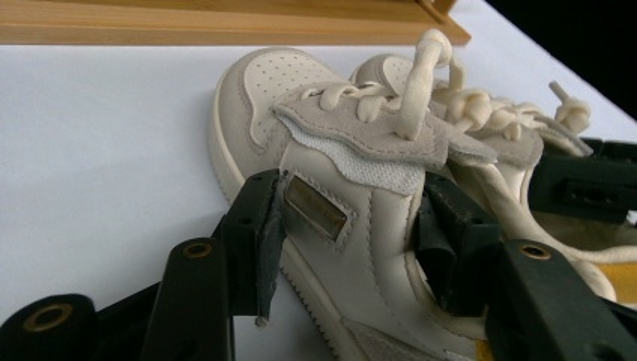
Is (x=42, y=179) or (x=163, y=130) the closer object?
(x=42, y=179)

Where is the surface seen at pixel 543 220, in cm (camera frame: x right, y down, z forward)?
(8.7, 1.5, 12.5)

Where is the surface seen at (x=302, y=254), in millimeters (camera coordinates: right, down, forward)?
(-5, 22, 96)

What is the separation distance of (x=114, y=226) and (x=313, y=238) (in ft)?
0.246

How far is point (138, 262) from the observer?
111 millimetres

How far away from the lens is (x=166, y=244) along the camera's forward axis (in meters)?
0.118

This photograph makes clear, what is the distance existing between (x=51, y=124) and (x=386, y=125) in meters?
0.132

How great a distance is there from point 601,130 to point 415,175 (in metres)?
0.352

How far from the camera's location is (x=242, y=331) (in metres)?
0.110

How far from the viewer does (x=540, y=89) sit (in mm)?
329

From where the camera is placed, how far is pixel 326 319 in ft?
0.354

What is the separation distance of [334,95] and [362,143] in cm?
2.2

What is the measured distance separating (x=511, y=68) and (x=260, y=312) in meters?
0.366

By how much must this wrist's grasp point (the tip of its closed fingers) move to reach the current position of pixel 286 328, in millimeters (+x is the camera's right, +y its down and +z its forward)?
(-21, 45, 2)

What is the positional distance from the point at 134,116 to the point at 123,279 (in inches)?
2.91

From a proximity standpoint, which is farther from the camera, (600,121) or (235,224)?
(600,121)

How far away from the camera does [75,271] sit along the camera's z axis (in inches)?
4.07

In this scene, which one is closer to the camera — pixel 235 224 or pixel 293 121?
pixel 235 224

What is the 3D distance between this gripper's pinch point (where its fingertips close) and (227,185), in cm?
4.9

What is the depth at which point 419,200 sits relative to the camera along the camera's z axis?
0.261 ft

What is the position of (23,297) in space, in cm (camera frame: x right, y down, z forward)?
(-8.7, 3.4, 9.5)

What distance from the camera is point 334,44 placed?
240 mm

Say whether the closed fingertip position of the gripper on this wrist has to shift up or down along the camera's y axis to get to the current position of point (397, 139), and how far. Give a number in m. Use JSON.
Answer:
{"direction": "up", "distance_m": 0.018}

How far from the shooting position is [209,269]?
0.060m

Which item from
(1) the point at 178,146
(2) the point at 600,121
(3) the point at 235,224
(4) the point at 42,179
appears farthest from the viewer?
(2) the point at 600,121

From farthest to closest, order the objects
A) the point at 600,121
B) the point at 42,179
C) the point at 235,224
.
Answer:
1. the point at 600,121
2. the point at 42,179
3. the point at 235,224

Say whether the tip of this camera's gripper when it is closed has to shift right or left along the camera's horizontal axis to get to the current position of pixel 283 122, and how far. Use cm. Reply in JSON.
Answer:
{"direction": "left", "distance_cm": 2.0}
